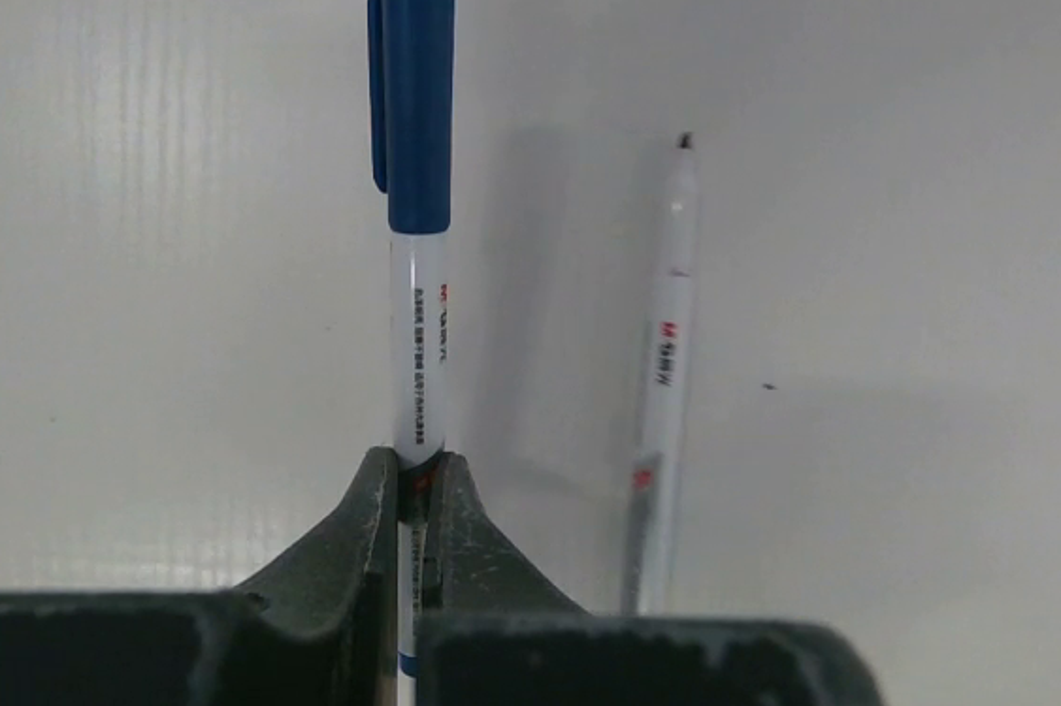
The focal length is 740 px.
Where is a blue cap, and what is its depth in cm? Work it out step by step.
Location: (409, 8)
Endpoints: (371, 95), (451, 97)
Apparent size = sqrt((451 - 371)^2 + (97 - 95)^2) = 80 px
Real size ≈ 1.3 cm
Depth = focal length * real size / apparent size = 740 * 1.3 / 80 = 12.0 cm
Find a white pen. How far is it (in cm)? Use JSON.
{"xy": [669, 317], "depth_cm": 17.7}
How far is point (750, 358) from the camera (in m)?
0.183
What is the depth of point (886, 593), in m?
0.190
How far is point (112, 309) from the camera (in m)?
0.179
